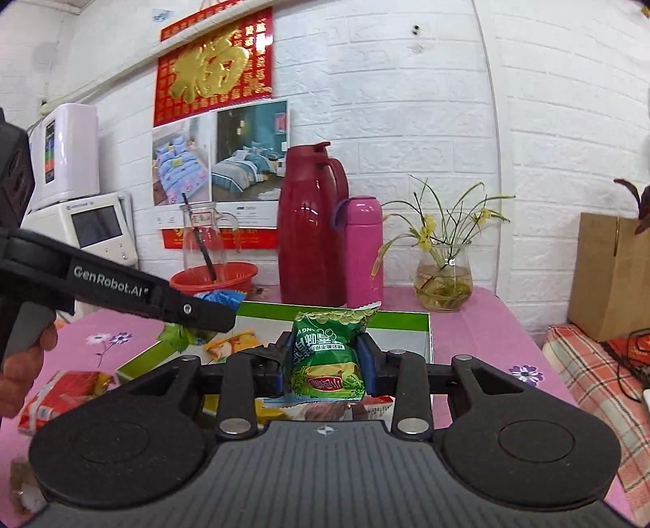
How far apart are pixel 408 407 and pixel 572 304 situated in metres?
0.72

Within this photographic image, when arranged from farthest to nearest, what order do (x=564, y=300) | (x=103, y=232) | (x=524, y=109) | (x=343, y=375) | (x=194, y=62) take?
1. (x=103, y=232)
2. (x=194, y=62)
3. (x=564, y=300)
4. (x=524, y=109)
5. (x=343, y=375)

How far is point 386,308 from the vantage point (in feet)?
1.73

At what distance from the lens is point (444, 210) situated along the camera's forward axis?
1.870 feet

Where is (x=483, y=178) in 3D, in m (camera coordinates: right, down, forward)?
(0.316, -0.173, 0.537)

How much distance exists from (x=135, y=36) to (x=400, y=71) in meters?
0.83

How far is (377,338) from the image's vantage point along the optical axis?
1.152ft

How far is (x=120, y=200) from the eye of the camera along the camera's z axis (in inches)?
28.98

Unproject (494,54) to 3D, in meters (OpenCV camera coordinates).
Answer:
(0.353, -0.440, 0.448)

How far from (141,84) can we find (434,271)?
915 millimetres

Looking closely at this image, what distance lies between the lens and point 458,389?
0.07 meters

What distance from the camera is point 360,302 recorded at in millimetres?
494

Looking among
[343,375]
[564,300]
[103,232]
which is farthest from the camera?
[103,232]

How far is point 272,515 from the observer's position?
0.106 feet

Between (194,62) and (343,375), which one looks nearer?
(343,375)

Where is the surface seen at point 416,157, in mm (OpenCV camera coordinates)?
(180, -212, 561)

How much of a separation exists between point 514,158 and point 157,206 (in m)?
0.86

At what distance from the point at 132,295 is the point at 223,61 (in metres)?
0.71

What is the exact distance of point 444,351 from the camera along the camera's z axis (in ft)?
1.21

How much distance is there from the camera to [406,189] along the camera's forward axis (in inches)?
22.94

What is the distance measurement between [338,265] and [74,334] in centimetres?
54.9

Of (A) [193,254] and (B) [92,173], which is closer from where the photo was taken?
(A) [193,254]

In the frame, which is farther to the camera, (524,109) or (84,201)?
(84,201)
